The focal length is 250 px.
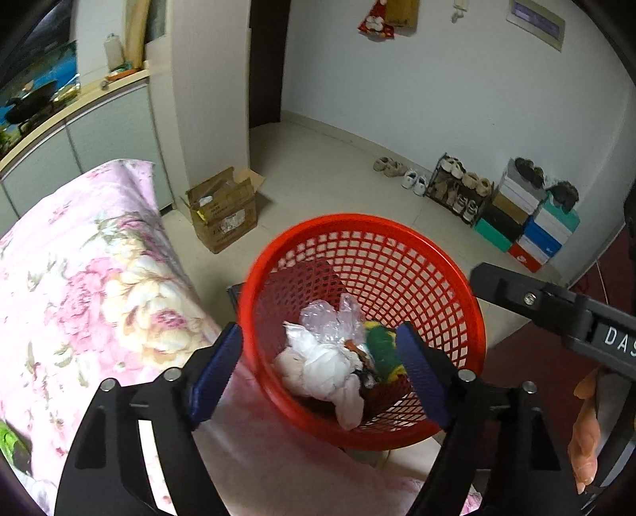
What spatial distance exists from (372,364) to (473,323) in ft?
0.35

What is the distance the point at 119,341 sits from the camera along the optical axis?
0.11m

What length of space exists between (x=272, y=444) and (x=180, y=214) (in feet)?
4.20

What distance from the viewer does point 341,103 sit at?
165.4 cm

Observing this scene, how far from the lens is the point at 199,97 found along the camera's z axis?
63.8 centimetres

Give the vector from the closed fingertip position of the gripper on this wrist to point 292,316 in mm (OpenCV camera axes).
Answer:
(-29, 28, 156)

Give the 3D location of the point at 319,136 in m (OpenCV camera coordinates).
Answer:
(0.022, -1.070, 1.861)

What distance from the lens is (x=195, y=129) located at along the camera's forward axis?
72.0 centimetres

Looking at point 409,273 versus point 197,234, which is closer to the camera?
point 409,273

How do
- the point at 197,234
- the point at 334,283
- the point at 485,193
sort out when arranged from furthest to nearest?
the point at 485,193, the point at 197,234, the point at 334,283

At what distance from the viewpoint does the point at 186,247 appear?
39.47 inches

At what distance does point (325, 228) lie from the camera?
22.9cm

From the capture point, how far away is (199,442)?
0.287ft

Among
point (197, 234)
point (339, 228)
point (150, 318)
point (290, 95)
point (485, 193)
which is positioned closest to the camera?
point (150, 318)

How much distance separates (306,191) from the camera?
1341 millimetres

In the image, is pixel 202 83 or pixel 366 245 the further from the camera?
pixel 202 83

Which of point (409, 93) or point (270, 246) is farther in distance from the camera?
point (409, 93)

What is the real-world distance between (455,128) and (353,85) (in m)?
0.82

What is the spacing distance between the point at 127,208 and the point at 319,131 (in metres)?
2.05

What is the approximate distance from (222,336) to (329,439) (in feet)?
0.28

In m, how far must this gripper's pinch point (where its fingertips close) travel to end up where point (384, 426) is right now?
0.10

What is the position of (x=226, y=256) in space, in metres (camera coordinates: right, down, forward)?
(-0.389, -0.033, 1.002)

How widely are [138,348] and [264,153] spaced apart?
66.96 inches

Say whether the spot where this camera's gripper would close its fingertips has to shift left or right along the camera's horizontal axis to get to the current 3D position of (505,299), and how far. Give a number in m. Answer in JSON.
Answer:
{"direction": "right", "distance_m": 0.088}

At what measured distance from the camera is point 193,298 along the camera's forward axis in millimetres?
171

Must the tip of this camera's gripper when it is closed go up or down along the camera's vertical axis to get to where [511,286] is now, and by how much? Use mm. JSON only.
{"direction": "up", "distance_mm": 24}

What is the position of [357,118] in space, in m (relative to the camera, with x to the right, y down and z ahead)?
(0.320, -1.140, 1.667)
